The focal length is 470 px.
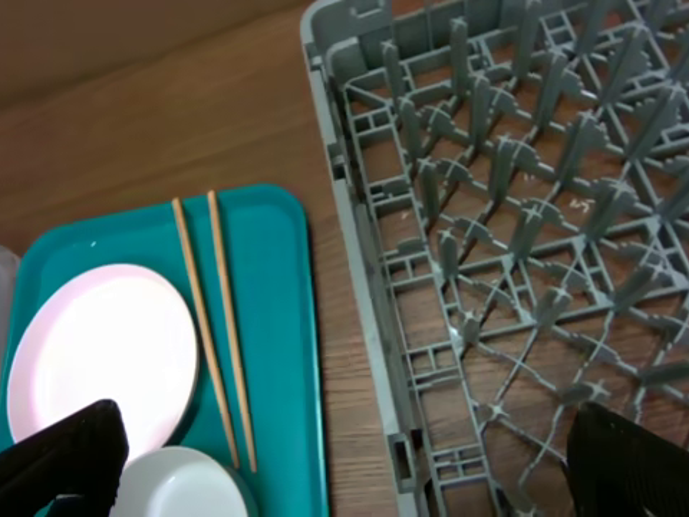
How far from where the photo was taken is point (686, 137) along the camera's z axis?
0.340 m

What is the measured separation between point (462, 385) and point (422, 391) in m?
0.033

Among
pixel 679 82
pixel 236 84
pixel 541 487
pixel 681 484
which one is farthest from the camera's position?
pixel 236 84

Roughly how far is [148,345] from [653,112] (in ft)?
1.392

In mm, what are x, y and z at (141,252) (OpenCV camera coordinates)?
(-195, -6, 446)

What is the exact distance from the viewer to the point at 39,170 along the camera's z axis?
52.5cm

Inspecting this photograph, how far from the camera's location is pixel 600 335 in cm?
32.3

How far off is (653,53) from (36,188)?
61.6 centimetres

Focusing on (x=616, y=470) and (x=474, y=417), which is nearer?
(x=616, y=470)

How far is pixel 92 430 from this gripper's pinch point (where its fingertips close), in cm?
4.7

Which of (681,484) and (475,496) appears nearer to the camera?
(681,484)

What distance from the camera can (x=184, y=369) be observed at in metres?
0.387

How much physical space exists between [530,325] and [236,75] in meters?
0.386

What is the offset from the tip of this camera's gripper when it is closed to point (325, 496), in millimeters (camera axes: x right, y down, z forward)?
(-13, 133, 232)

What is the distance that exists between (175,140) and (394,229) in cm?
25.9

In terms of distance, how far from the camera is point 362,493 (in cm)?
33.7

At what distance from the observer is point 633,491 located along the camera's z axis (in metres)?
0.075

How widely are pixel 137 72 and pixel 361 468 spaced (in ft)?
1.604

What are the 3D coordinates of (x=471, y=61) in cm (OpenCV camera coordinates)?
(11.4, -17.7, 41.4)

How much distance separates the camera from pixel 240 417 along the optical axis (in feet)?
1.217

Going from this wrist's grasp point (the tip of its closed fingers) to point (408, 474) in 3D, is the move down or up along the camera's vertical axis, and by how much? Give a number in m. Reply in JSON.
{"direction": "down", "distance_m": 0.082}

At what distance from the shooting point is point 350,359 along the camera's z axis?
37.0 centimetres

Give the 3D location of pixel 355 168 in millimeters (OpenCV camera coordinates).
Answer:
(9, -77, 398)

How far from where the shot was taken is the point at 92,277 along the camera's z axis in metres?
0.424

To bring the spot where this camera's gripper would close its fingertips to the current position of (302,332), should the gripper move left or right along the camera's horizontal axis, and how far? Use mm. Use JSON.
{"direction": "left", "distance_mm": 35}

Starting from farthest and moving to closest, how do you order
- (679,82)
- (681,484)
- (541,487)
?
(679,82) → (541,487) → (681,484)

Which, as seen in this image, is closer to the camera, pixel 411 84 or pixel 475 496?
pixel 475 496
